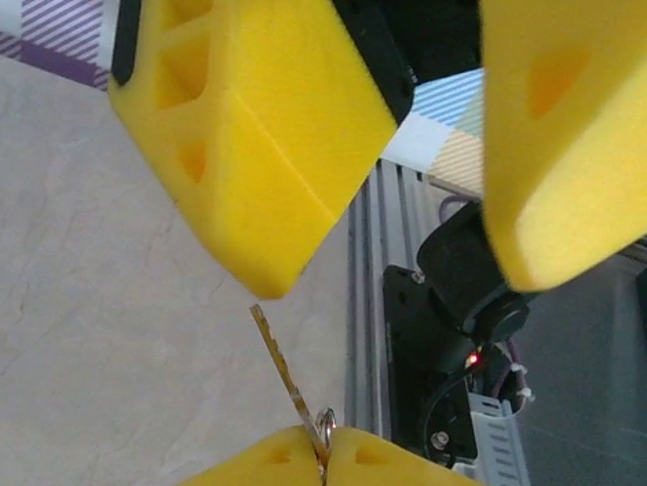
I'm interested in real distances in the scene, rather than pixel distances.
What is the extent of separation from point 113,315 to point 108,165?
7.10 inches

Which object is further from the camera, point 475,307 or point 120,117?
point 475,307

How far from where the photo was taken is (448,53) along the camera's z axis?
12.3cm

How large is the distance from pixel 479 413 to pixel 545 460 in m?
0.066

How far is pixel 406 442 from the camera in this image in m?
0.400

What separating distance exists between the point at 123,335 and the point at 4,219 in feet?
0.464

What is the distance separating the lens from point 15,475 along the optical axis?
29.8 cm

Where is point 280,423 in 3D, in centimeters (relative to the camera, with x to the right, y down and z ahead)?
(-3.1, 13.0, 38.5)

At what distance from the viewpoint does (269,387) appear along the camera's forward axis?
40.4 centimetres

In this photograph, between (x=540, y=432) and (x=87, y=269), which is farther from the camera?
(x=540, y=432)

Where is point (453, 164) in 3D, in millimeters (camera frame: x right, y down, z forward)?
(175, -105, 731)

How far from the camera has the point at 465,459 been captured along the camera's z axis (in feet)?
1.348

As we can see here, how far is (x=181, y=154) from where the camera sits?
0.071 m

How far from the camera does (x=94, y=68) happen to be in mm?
663

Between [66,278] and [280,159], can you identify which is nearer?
[280,159]

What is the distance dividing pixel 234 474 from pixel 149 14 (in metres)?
0.068

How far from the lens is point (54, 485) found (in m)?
0.302

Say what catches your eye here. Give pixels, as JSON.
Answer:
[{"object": "key", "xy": [284, 372]}]
